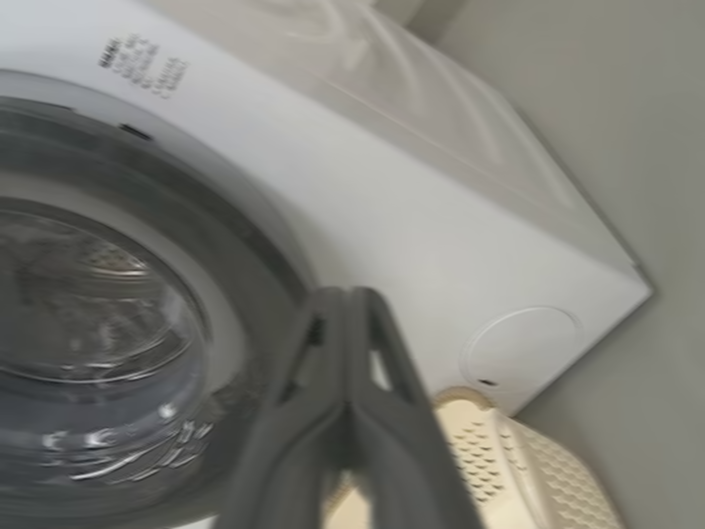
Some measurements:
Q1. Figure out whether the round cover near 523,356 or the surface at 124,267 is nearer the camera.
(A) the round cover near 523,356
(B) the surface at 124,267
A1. (B) the surface at 124,267

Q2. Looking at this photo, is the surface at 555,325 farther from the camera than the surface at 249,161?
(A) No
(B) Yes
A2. (B) Yes

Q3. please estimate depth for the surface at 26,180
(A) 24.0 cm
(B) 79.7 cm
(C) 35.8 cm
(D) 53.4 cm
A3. (C) 35.8 cm

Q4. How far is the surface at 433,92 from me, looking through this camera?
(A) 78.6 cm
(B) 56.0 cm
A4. (B) 56.0 cm

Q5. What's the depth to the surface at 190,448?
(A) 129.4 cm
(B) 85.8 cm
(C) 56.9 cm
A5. (C) 56.9 cm

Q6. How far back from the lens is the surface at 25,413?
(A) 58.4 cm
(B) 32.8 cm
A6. (A) 58.4 cm

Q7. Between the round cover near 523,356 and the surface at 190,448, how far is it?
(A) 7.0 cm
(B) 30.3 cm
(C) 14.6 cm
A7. (B) 30.3 cm

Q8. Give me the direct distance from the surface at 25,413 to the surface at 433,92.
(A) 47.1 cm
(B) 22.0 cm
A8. (A) 47.1 cm

